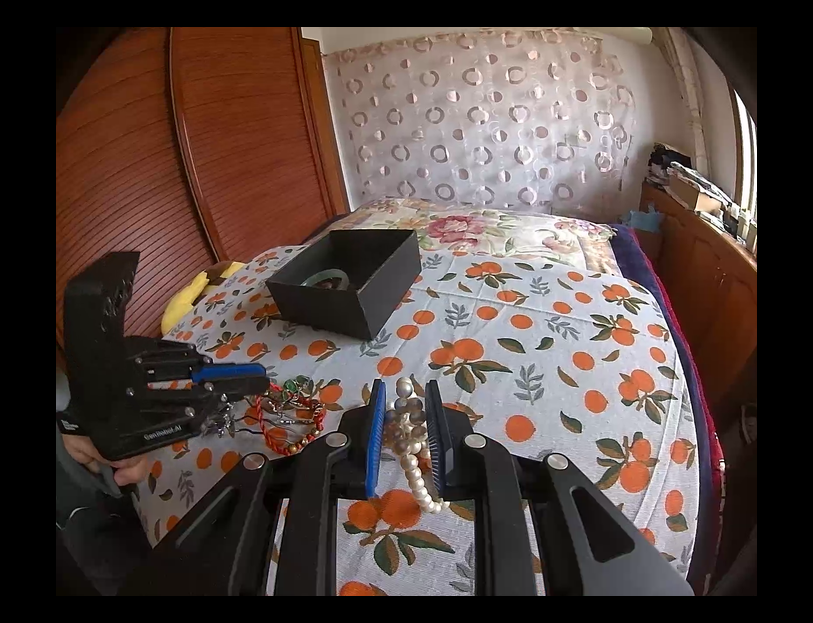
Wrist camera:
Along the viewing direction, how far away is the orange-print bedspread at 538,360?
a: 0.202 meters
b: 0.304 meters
a: 0.202 meters
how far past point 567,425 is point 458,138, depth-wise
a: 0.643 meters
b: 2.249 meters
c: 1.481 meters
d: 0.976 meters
c: 1.481 meters
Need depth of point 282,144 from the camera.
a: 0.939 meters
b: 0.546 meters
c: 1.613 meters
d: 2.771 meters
a: 0.939 meters
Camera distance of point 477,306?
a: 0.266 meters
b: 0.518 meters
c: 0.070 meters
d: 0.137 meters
a: 0.266 meters
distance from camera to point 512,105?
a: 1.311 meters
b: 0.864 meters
a: 1.311 meters
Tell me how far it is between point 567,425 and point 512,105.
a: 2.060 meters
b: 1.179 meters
a: 2.060 meters
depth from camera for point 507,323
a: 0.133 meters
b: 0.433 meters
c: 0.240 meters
c: 0.240 meters
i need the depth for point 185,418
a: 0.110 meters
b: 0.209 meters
a: 0.110 meters
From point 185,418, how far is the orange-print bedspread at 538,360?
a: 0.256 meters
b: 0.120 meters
a: 0.256 meters
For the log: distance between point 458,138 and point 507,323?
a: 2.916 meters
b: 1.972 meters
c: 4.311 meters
b: 1.972 meters
